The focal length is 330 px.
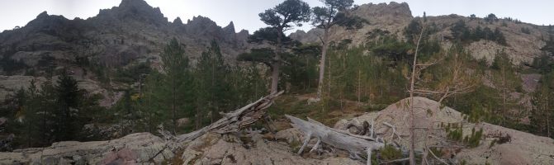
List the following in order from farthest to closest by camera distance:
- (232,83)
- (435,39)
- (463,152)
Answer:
(435,39) > (232,83) > (463,152)

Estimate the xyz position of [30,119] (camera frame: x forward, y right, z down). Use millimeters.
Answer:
(28391, -20929, 3115)

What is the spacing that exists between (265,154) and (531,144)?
11314 mm

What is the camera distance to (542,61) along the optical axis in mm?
55750

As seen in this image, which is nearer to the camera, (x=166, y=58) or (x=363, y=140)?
(x=363, y=140)

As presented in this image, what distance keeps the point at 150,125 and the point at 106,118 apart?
63.2 feet

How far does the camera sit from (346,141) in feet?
45.5

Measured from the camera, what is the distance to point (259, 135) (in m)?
14.8

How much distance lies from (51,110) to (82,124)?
2.98 metres

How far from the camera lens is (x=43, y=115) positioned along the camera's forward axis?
89.4 ft

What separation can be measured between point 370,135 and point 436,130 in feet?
9.11

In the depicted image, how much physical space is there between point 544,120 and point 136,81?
237ft

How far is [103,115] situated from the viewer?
127 feet

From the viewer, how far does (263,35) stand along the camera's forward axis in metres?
36.6

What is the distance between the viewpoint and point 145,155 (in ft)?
41.7

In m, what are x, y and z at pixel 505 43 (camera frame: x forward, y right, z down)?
(68.88, 47.04, -8.07)

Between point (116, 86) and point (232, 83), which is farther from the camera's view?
point (116, 86)

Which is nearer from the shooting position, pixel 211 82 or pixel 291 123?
pixel 291 123

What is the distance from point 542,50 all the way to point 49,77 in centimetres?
9735

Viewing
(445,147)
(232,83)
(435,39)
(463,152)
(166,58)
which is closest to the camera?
(445,147)

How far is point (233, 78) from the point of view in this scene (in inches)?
1344

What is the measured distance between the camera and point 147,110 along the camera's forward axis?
27.6 m

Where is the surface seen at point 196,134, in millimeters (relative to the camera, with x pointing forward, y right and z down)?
(14117, -3411, 2210)
